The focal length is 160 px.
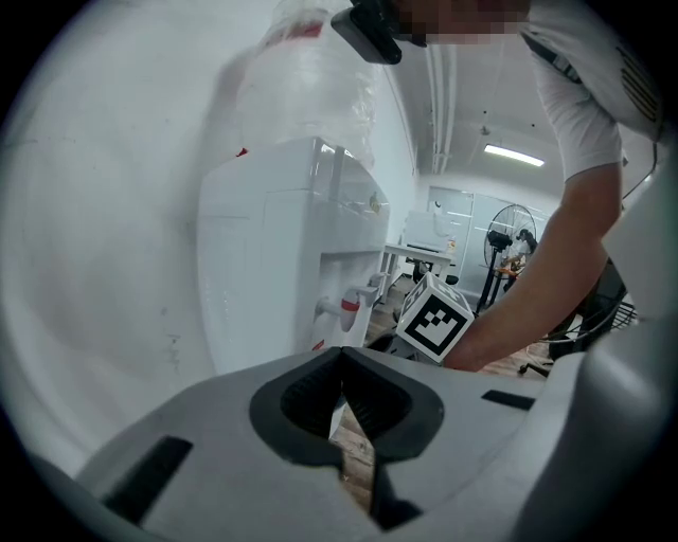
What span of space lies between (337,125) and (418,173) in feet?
12.151

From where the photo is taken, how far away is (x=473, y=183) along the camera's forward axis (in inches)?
103.51

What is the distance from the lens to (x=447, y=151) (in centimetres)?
209.1

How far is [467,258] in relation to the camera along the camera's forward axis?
294.8cm

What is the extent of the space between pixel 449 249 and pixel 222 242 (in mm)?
1207

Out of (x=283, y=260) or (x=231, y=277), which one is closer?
(x=283, y=260)

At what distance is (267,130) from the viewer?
205 millimetres

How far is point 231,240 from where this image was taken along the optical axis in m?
0.167

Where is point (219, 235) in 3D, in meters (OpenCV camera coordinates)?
(-0.159, -0.048, 0.182)

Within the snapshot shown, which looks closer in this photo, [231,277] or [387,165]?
[231,277]

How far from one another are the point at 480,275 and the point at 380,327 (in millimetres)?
3155

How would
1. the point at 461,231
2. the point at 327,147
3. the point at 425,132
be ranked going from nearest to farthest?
the point at 327,147, the point at 425,132, the point at 461,231

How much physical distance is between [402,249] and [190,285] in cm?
109.5

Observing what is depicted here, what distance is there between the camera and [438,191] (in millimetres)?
3003

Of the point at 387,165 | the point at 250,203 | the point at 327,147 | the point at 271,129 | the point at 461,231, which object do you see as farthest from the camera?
the point at 461,231

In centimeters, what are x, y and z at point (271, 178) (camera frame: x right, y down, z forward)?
(-6.1, -8.4, 12.6)

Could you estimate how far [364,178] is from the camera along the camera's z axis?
0.189 meters

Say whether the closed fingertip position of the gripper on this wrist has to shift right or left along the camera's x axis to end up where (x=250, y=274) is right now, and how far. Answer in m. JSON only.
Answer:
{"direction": "left", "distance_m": 0.100}

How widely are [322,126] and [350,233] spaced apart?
7.21 inches

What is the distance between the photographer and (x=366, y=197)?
0.204 m

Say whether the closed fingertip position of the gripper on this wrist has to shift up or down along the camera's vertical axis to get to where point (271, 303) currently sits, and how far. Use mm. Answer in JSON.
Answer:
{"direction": "up", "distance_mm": 23}

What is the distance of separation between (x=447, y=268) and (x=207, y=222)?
1217mm

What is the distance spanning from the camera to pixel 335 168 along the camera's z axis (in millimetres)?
130

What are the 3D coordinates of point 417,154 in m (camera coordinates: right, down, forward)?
(1.539, -2.307, 2.533)

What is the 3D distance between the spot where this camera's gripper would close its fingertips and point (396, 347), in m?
0.126

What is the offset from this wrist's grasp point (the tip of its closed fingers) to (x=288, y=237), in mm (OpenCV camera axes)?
(-48, -80, 12)

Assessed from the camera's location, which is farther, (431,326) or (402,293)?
(402,293)
